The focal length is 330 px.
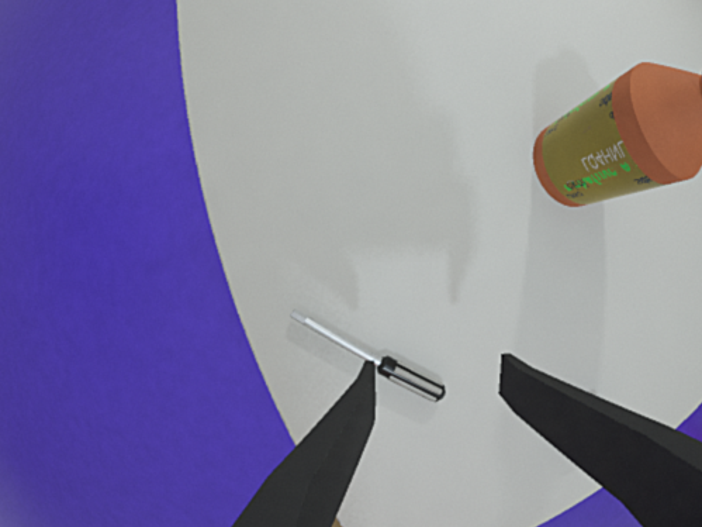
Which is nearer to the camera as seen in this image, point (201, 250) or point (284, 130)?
point (284, 130)

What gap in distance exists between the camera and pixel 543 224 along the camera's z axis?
216 mm

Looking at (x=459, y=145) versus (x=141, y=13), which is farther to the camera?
(x=141, y=13)

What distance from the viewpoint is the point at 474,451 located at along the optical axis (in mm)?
219

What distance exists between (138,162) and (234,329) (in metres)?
0.715

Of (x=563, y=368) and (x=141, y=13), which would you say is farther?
(x=141, y=13)

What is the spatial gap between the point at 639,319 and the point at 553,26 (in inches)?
11.23

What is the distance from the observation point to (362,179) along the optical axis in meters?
0.219

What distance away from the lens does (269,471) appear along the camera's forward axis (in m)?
1.038

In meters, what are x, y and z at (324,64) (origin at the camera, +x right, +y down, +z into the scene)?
(-0.023, -0.148, 0.219)

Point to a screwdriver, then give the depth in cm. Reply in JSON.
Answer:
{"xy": [383, 362], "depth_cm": 20.7}

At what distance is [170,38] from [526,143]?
1.481 metres

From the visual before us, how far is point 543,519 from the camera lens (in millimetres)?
218

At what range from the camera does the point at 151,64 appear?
1038 millimetres

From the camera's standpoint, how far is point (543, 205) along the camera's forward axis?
0.216 metres

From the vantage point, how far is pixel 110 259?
1044 millimetres

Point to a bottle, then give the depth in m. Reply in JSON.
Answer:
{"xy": [639, 133], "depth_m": 0.108}

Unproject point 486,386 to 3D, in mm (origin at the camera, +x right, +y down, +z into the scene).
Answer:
(97, 91, 218)

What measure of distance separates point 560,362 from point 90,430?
1.725m
